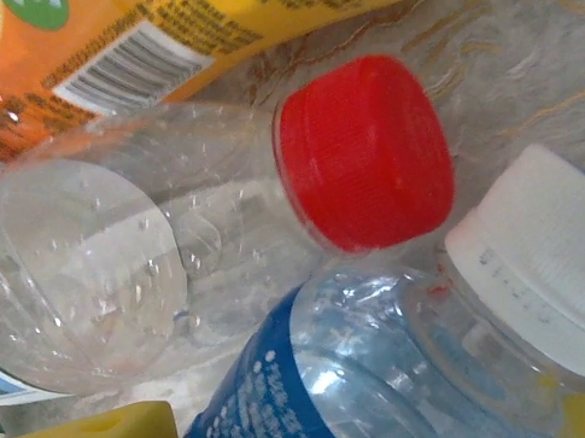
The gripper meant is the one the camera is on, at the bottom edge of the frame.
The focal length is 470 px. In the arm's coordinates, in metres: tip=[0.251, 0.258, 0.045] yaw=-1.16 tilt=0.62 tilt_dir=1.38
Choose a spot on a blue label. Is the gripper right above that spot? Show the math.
Blue label: pixel (281, 430)
Spot straight below the gripper: (366, 422)
Error right in the picture ≈ 0.006 m (as if seen from straight overhead; perspective puts the point's pixel left of the landing spot)
Error up in the picture ≈ 0.015 m
Picture right, in the arm's axes = (cos(yaw), sin(yaw)) = (cos(-1.16), sin(-1.16)) = (0.399, -0.917)
Picture up, in the arm's axes = (-sin(yaw), cos(yaw)) = (0.917, 0.399)
Move = error right × picture right + error up × picture up = 0.006 × (0.399, -0.917) + 0.015 × (0.917, 0.399) = (0.016, 0.000) m
Target = tip + move = (0.251, 0.258) + (0.016, 0.000) = (0.267, 0.258) m
Length of the move = √(0.016² + 0.000²) = 0.016 m
Lined up (within 0.02 m)? 0.016 < 0.02, so yes
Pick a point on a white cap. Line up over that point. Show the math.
White cap: pixel (572, 255)
Spot straight below the gripper: (366, 422)
Error right in the picture ≈ 0.039 m
Error up in the picture ≈ 0.037 m
Picture right, in the arm's axes = (cos(yaw), sin(yaw)) = (cos(-1.16), sin(-1.16)) = (0.399, -0.917)
Picture up, in the arm's axes = (-sin(yaw), cos(yaw)) = (0.917, 0.399)
Move = error right × picture right + error up × picture up = 0.039 × (0.399, -0.917) + 0.037 × (0.917, 0.399) = (0.049, -0.021) m
Target = tip + move = (0.251, 0.258) + (0.049, -0.021) = (0.300, 0.237) m
Length of the move = √(0.049² + (-0.021)²) = 0.053 m
Lined up before moving (within 0.02 m)? 0.053 ≥ 0.02, so no
